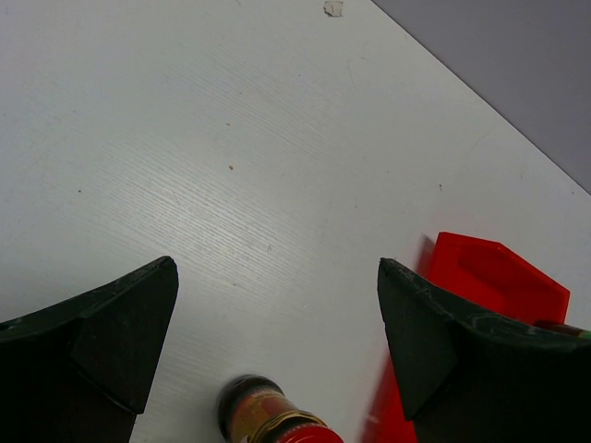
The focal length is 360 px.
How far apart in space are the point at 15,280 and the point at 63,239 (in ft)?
0.151

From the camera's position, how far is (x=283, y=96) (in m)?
0.403

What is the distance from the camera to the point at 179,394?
33.0cm

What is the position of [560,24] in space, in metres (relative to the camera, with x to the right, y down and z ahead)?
(0.307, -0.227, 0.407)

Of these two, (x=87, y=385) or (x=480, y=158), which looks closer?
(x=87, y=385)

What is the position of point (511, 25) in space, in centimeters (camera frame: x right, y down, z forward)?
(26.6, -23.9, 42.8)

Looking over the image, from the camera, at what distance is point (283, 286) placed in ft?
1.249

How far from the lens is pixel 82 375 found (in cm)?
8.3

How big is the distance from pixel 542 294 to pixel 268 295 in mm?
358

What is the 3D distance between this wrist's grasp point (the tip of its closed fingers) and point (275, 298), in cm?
23.5

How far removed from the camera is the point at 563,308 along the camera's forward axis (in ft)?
1.460

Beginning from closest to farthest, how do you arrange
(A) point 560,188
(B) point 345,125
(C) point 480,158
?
(B) point 345,125, (C) point 480,158, (A) point 560,188

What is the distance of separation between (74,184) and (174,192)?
8.5 centimetres

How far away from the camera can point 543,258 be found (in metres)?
0.561

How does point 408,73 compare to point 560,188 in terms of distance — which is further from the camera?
point 560,188

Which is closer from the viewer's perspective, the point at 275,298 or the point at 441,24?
the point at 275,298

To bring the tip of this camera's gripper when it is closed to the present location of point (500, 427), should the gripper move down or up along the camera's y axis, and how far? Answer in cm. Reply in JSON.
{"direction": "down", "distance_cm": 2.1}

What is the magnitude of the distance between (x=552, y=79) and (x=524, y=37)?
78mm

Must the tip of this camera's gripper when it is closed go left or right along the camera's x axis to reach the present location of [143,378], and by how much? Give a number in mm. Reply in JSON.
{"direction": "left", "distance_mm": 42}

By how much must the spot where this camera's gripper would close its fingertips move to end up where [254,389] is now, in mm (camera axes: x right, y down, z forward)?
(-25, 130, 174)

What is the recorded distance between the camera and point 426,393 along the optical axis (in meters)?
0.095

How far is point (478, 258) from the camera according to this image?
1.457 ft

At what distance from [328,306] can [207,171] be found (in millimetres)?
194

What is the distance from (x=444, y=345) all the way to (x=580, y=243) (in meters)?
0.692

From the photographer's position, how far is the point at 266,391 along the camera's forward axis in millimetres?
317

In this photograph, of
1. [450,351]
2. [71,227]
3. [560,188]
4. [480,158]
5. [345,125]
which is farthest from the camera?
[560,188]

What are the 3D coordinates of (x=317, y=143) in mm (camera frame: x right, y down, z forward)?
(33, -93, 414)
